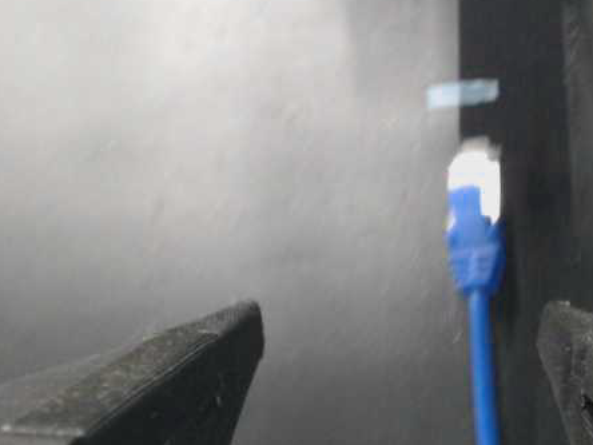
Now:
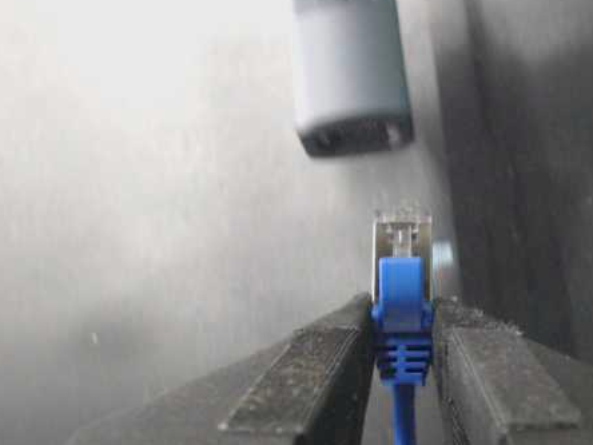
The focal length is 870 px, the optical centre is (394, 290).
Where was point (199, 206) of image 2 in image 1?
[225, 13]
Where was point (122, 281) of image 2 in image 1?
[135, 83]
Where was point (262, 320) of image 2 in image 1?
[282, 132]
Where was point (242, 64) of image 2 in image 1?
out of view
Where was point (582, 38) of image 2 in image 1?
out of view
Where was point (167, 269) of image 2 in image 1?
[185, 75]
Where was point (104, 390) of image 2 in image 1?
[105, 193]
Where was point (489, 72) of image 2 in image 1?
out of view
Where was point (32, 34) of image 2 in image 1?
out of view
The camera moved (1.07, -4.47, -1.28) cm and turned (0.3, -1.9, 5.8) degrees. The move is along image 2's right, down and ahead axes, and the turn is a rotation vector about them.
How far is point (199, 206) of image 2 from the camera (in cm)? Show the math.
Same point in image 1: (225, 13)
Lens distortion: small
Corrected for the turn = (225, 13) rotated by (-0.3, 1.9, -5.8) degrees = (228, 37)
Shift in y = 37 - 206 = -169 px
Pixels from centre = 37 - 290 = -253 px
Depth = (focal length * move down - pixels from centre * move ahead) / shift = (870 * (-4.47) - (-253) * (-1.28)) / (-169) = (-3888.9 - 323.84) / (-169) = -4212.74 / (-169) = 24.9 cm
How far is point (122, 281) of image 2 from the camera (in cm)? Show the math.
Same point in image 1: (135, 83)
Lens distortion: small
Corrected for the turn = (135, 83) rotated by (-0.3, 1.9, -5.8) degrees = (147, 115)
Shift in y = 115 - 281 = -166 px
Pixels from centre = 115 - 290 = -175 px
Depth = (focal length * move down - pixels from centre * move ahead) / shift = (870 * (-4.47) - (-175) * (-1.28)) / (-166) = (-3888.9 - 224) / (-166) = -4112.9 / (-166) = 24.8 cm
